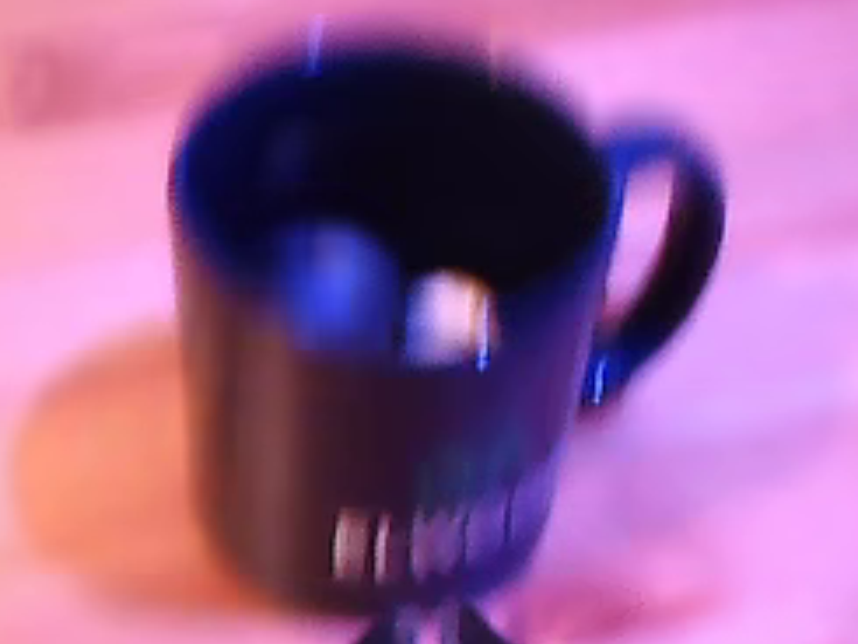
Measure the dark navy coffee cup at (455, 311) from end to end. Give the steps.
True size ≈ 10.8 cm
Endpoints: (435, 51), (477, 589)
Size in the image = √((477 − 435)² + (589 − 51)²) = 540 px
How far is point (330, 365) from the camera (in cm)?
26.4
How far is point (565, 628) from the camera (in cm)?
33.0
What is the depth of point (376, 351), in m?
0.26
